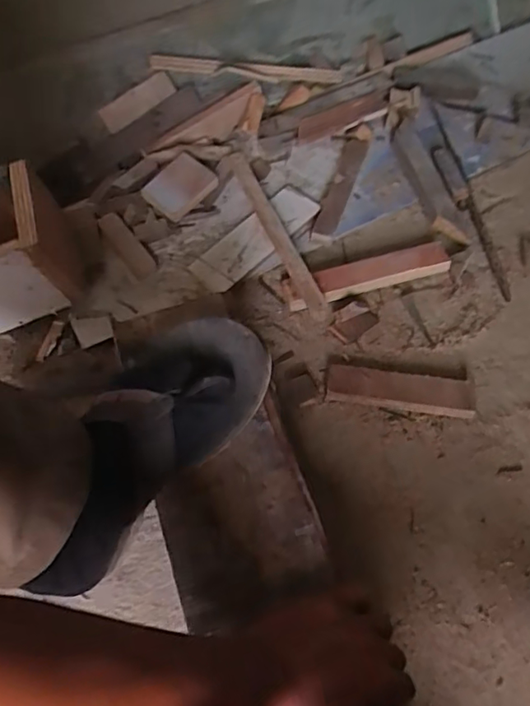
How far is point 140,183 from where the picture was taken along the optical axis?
27.92 inches

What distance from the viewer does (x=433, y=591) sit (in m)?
0.490

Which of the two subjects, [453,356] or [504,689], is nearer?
[504,689]

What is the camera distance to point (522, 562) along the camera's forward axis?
497 millimetres

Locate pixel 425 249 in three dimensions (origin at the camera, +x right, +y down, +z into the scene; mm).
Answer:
(188, -121, 656)

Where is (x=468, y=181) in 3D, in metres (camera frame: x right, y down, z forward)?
(0.264, -0.223, 0.729)

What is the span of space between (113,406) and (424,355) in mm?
342

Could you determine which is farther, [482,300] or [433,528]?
[482,300]

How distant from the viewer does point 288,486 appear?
0.446m

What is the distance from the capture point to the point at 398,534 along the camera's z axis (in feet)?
1.687

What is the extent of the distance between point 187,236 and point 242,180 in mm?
105

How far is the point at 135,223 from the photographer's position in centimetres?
67.6

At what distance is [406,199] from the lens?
28.03 inches

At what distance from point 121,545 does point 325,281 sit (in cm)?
34.7

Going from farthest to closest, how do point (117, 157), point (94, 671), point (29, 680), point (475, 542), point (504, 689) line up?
point (117, 157) > point (475, 542) > point (504, 689) > point (94, 671) > point (29, 680)

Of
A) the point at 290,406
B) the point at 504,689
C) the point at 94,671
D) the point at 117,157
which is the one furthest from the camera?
the point at 117,157

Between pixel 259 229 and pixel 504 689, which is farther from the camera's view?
pixel 259 229

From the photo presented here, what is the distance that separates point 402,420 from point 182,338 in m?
0.250

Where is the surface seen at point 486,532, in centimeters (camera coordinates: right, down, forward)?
(20.2, 16.4, 51.2)

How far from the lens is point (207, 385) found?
1.316 ft

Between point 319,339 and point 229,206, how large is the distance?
224mm

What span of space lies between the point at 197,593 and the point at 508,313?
1.470 ft

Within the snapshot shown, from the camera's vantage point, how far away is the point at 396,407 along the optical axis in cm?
57.0
